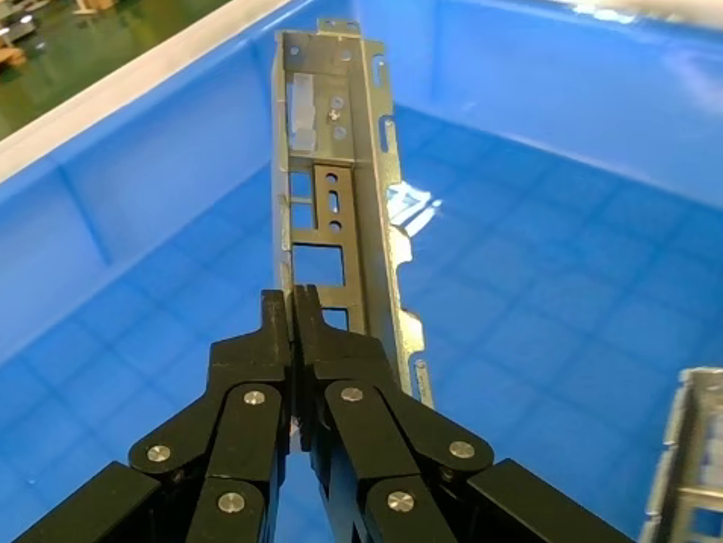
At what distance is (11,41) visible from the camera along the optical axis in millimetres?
4180

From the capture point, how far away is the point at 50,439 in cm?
25.3

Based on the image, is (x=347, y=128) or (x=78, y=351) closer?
(x=347, y=128)

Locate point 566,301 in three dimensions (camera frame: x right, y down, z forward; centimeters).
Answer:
(8.2, 1.3, 28.8)

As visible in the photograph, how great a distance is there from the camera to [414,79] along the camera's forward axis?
1.277 ft

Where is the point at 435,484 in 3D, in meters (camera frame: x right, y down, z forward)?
(0.012, 0.034, 0.107)

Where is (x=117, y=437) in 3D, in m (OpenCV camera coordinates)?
(-0.099, 0.067, 0.252)

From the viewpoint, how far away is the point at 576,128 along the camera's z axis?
347 mm

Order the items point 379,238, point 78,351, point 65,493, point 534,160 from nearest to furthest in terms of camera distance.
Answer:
point 379,238, point 65,493, point 78,351, point 534,160

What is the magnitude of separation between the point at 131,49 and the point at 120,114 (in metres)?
3.98

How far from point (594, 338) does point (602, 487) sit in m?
0.06

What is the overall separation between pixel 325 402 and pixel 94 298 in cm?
22.4

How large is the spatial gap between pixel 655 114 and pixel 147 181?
234 mm

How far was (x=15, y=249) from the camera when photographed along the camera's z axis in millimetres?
270

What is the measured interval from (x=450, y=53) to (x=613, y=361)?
0.613ft

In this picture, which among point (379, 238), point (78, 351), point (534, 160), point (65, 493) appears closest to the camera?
point (379, 238)

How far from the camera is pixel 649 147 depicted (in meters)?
0.33

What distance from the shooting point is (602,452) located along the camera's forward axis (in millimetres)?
239

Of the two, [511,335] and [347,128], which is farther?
[511,335]

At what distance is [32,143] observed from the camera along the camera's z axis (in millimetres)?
368

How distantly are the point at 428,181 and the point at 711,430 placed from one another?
17.3 centimetres

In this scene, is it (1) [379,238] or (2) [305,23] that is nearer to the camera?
(1) [379,238]

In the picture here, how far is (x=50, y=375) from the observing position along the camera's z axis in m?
0.28
